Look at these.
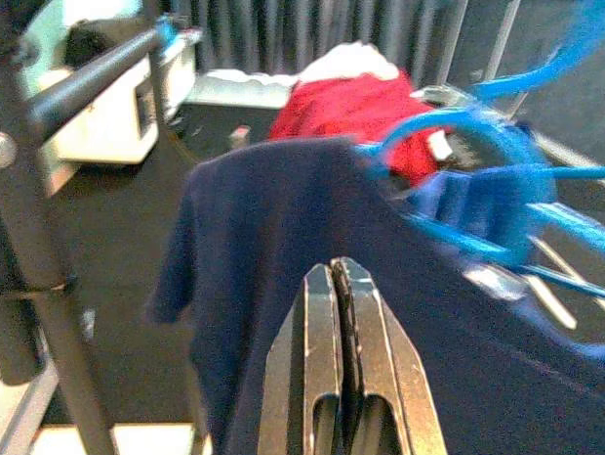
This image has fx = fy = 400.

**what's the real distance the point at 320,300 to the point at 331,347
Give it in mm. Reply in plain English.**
The point at 320,300 and the point at 331,347 are 13 mm apart.

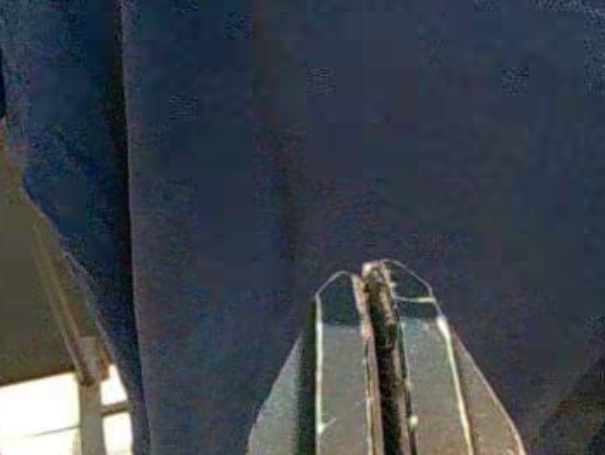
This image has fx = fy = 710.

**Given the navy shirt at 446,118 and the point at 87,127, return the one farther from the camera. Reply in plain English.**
Measured from the camera, the farther of the navy shirt at 446,118 and the point at 87,127 is the point at 87,127.

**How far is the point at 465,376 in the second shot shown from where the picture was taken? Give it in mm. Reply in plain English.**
Seen from the camera, the point at 465,376 in the second shot shown lies at a depth of 81 mm.

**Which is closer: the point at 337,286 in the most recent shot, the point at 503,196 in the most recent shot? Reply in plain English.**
The point at 337,286 in the most recent shot and the point at 503,196 in the most recent shot differ in depth, and the closer of them is the point at 337,286 in the most recent shot.

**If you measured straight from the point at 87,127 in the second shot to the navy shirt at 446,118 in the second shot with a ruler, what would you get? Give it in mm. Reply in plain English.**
The vector from the point at 87,127 in the second shot to the navy shirt at 446,118 in the second shot has a length of 165 mm.

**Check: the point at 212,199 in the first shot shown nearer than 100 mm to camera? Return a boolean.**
false

